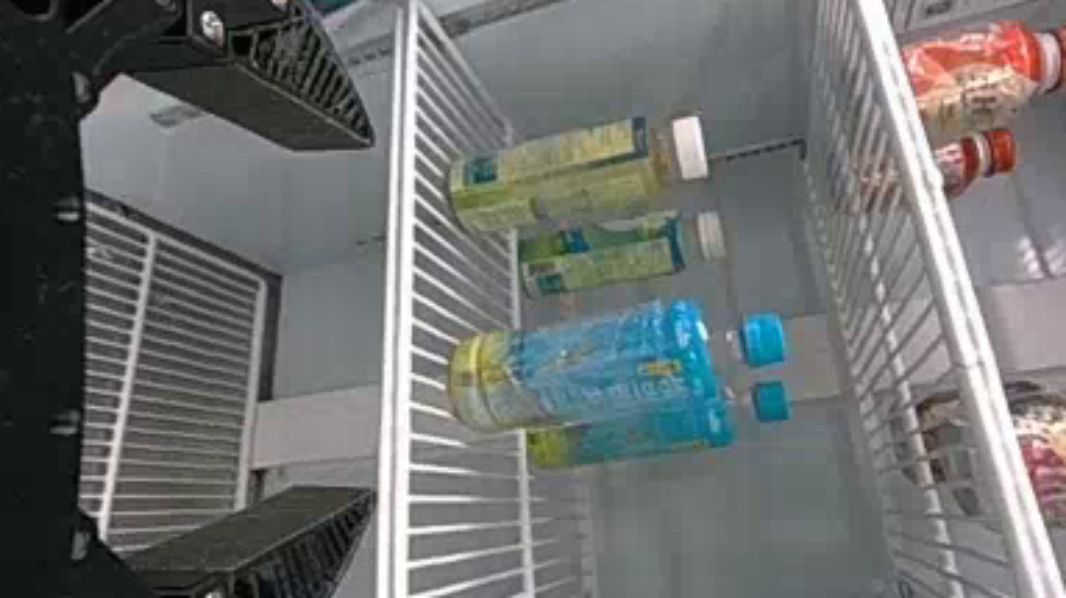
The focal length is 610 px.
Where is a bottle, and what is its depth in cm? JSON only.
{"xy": [583, 176], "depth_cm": 40.2}
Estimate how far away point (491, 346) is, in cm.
38.7
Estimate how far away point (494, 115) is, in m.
0.55
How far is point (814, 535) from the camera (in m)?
0.58
